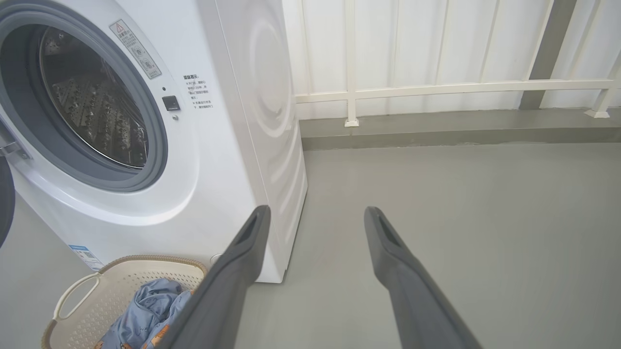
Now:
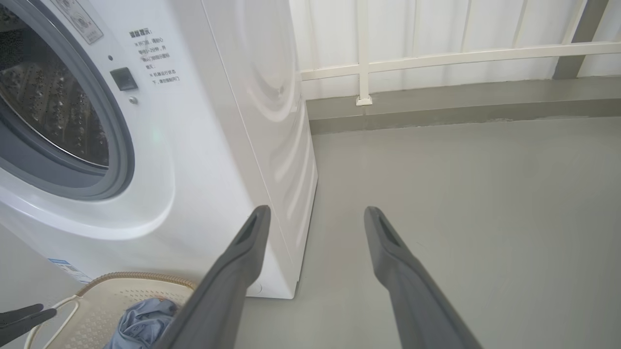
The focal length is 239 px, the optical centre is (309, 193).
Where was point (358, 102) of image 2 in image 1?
[346, 123]
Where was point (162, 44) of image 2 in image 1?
[204, 85]
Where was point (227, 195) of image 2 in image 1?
[236, 188]
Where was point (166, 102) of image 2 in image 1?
[201, 120]
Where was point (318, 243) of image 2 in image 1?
[305, 241]
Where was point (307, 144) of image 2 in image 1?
[299, 157]
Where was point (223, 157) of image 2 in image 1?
[236, 160]
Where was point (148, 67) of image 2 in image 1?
[192, 97]
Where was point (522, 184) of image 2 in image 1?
[479, 198]
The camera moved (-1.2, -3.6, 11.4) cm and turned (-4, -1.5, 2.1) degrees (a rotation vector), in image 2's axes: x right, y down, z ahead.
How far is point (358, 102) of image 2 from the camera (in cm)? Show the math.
In image 1: (346, 123)
Lens distortion: small
Corrected for the turn = (346, 123) rotated by (4, 1.5, -2.1) degrees = (350, 103)
Shift in x = 350 - 358 = -8 px, too small to triangulate
Depth ≈ 108.1 cm
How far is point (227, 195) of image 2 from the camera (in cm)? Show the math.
In image 1: (236, 188)
Lens distortion: small
Corrected for the turn = (236, 188) rotated by (4, 1.5, -2.1) degrees = (242, 174)
Shift in y = 174 - 195 = -21 px
Pixels from centre = 174 - 193 = -19 px
Depth = (focal length × move down - pixels from centre × move ahead) / shift = (239 × (-3.6) - (-19) × 11.4) / (-21) = (-860.4 - (-216.6)) / (-21) = -643.8 / (-21) = 30.7 cm
